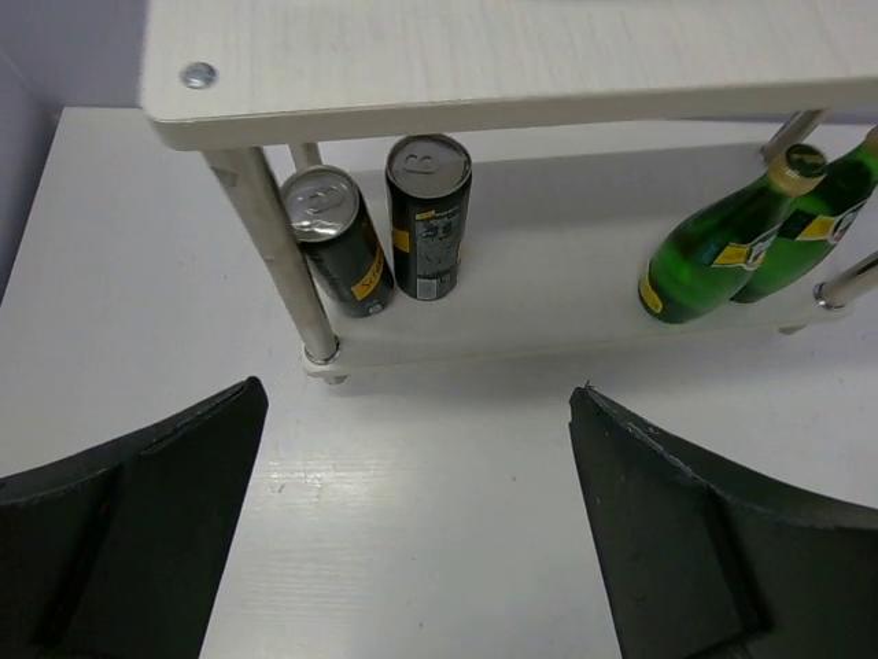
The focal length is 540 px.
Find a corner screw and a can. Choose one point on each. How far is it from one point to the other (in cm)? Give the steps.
Corner screw: pixel (196, 74), depth ≈ 19.1 cm
Can: pixel (428, 172), depth ≈ 34.3 cm
Difference in the image plane ≈ 8.1 cm
Depth difference = 34.3 - 19.1 = 15.2 cm
Distance = sqrt(difference in the image plane^2 + depth difference^2) = sqrt(8.1^2 + 15.2^2) = 17.2 cm
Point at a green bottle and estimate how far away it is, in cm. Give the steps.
Pixel: (708, 257)
Edge pixels: (707, 205), (762, 260)
Size in the image = sqrt((762 - 707)^2 + (260 - 205)^2) = 78 px
Physical size ≈ 5.3 cm
Depth = focal length * physical size / size in the image = 540 * 5.3 / 78 = 36.7 cm
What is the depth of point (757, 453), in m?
0.497
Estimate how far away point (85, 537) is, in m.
0.075
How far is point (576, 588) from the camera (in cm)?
45.1
